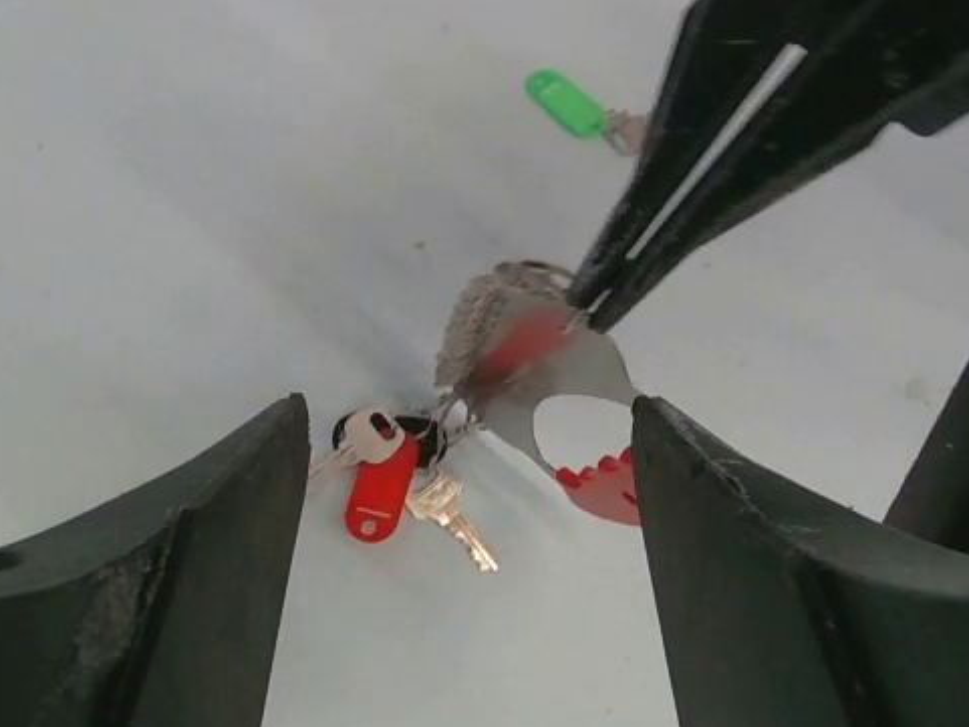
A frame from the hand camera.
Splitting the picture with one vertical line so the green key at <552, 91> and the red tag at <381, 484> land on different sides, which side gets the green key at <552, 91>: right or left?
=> right
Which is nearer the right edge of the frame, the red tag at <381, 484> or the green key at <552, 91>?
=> the green key
